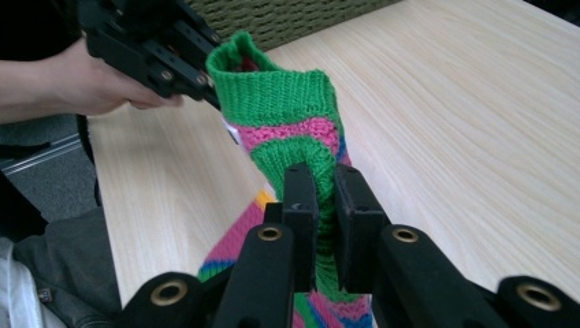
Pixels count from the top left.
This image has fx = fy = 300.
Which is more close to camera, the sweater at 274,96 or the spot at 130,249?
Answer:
The sweater at 274,96
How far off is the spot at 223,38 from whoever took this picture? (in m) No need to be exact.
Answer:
0.37 metres
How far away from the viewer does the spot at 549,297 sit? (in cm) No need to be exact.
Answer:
5 centimetres
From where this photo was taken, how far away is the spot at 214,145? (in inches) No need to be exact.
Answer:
13 inches
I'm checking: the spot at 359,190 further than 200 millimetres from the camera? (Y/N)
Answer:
N
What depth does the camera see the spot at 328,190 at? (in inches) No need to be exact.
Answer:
4 inches
